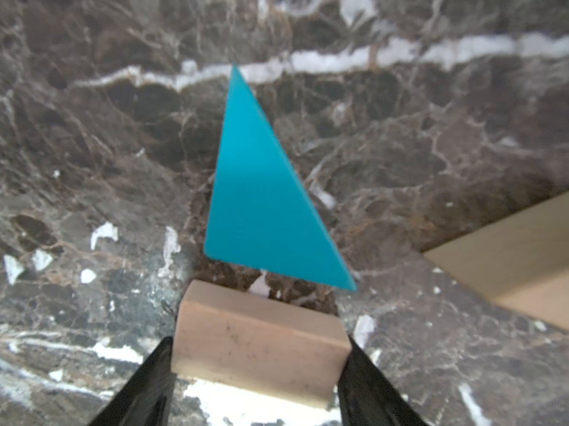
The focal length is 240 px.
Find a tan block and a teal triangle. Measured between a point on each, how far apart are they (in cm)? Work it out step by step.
Tan block: at (251, 342), depth ≈ 8.1 cm
Teal triangle: at (267, 231), depth ≈ 5.7 cm
Gap in the image plane ≈ 3.7 cm
Depth gap = 8.1 - 5.7 = 2.4 cm
Straight-line distance = √(gap in the image plane² + depth gap²) = √(3.7² + 2.4²) = 4.4 cm
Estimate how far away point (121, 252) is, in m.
0.093
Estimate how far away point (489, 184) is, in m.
0.085
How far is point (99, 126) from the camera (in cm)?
8.1
